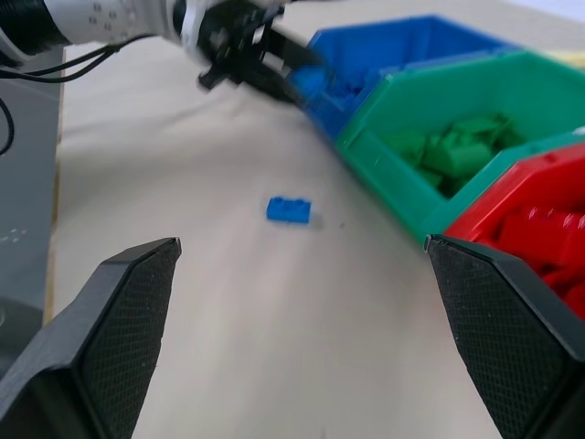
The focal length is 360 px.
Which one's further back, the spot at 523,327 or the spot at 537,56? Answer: spot at 537,56
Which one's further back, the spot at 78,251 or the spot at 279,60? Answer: spot at 279,60
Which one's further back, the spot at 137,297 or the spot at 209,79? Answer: spot at 209,79
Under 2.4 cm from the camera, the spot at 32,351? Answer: No
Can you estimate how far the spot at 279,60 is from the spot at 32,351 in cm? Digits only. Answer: 30.8
